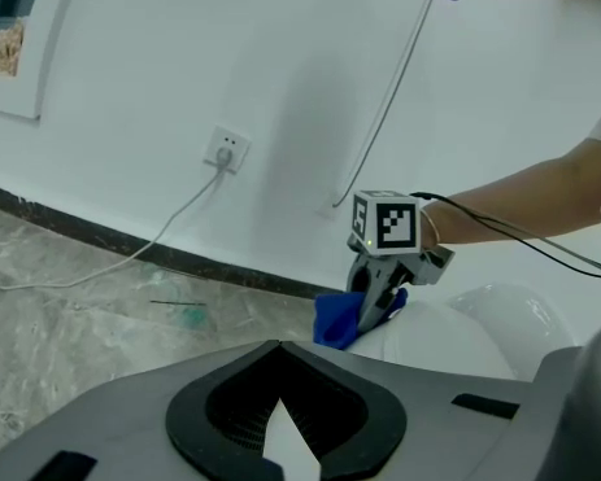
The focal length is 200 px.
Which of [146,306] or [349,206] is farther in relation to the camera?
[349,206]

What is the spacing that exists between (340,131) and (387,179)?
0.752 ft

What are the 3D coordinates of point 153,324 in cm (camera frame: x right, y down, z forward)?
(-36.2, 21.3, 38.3)

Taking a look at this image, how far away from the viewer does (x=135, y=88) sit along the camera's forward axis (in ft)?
0.870

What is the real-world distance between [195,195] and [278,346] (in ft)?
1.527

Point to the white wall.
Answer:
[244,33]

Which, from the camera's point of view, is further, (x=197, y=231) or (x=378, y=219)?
(x=197, y=231)

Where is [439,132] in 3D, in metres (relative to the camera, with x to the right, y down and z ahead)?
(0.454, -0.343, 0.533)

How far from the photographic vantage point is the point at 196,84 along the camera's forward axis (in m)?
0.312

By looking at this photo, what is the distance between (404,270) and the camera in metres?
0.232

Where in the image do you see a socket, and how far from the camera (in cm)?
[227,149], 41.2 cm

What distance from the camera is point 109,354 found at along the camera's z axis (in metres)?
0.265

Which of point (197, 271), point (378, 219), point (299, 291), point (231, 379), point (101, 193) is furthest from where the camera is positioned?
point (299, 291)

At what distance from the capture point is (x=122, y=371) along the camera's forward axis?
0.860 ft

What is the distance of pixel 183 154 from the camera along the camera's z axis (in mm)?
383

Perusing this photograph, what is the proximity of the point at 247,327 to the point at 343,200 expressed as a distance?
489 mm

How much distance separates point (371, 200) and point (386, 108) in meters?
0.423

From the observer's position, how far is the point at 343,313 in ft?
0.861

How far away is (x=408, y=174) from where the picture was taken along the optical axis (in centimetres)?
60.3
